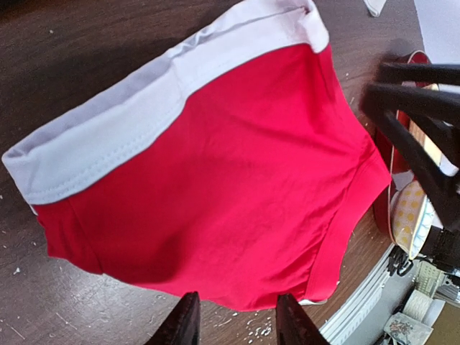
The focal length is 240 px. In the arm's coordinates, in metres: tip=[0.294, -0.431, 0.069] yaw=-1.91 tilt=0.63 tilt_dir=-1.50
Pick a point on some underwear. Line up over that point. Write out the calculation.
Underwear: pixel (215, 180)
Spot straight below the gripper: (206, 270)
Offset right in the picture ~ 0.012 m
Offset up in the picture ~ 0.045 m
Picture right, in the arm's axes = (cos(yaw), sin(yaw)) = (cos(-1.91), sin(-1.91)) = (-0.333, -0.943)
Picture up, in the arm's axes = (-sin(yaw), cos(yaw)) = (0.943, -0.333)
Move = offset right * picture right + offset up * picture up = 0.012 * (-0.333, -0.943) + 0.045 * (0.943, -0.333) = (0.038, -0.026) m
Goal = tip + move = (0.294, -0.431) + (0.038, -0.026) = (0.332, -0.457) m
Length of the move = sqrt(0.038**2 + (-0.026)**2) = 0.046 m
Lined up before the move (within 0.02 m)? 0.046 >= 0.02, so no
